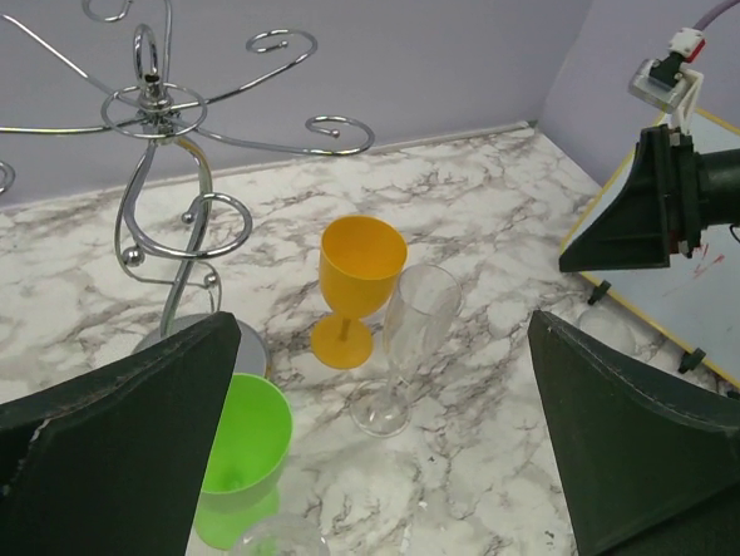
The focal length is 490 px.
- Fingertips to the silver rack at (157, 122): how far? A rough figure will do.
- The silver rack at (157, 122) is 219 millimetres away.
- how much further forward from the jaw tips to the orange goblet at (364, 254)
A rough figure will do.
- The orange goblet at (364, 254): 253 millimetres.
- In image terms, is the orange goblet at (364, 254) left of the end effector?
- yes
- Forward gap along the approach axis between gripper tips and the green cup at (255, 427)? A rough figure will do.
- Around 64 millimetres to go.
- Gripper needs to go left or right to reach the green cup at (255, 427)?
- For the green cup at (255, 427), it's left.
